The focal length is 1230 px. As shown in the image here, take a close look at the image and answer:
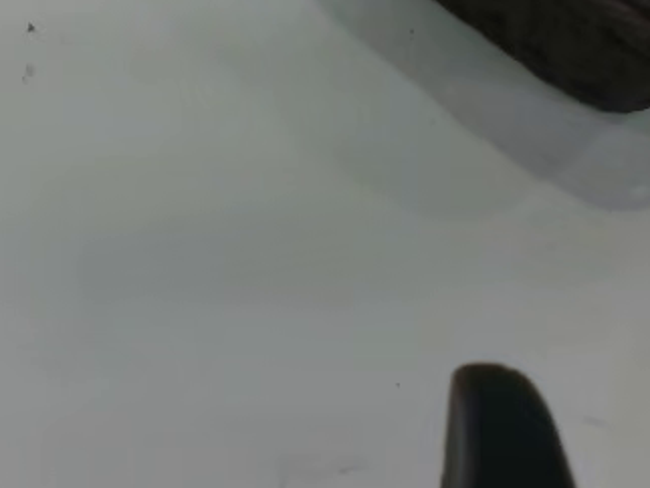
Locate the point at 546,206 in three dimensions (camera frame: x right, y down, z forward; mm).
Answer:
(82, -14, 467)

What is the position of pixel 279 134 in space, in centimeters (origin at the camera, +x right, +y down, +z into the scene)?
(-1.7, -4.2, 47.4)

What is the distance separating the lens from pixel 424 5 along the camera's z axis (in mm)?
500

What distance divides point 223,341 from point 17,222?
90 millimetres

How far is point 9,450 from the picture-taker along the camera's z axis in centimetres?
42.2

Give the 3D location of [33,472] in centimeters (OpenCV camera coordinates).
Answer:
(-9.9, 7.8, 41.9)

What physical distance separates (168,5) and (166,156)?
69mm

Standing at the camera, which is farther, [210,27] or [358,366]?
[210,27]

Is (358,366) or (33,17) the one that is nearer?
(358,366)

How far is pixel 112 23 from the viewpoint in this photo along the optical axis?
490 mm

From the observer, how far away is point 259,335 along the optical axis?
1.449ft

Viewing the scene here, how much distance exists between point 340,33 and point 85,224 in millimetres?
128

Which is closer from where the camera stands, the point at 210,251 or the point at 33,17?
the point at 210,251

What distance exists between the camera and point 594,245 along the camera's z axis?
1.516 feet

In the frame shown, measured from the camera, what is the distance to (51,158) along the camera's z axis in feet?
1.525

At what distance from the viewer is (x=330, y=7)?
49.8 centimetres

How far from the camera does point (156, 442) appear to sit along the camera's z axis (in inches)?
16.73

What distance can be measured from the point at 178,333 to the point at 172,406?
1.04 inches

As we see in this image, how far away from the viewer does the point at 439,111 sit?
0.481m

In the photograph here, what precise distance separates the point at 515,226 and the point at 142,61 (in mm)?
158

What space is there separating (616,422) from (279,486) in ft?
0.385
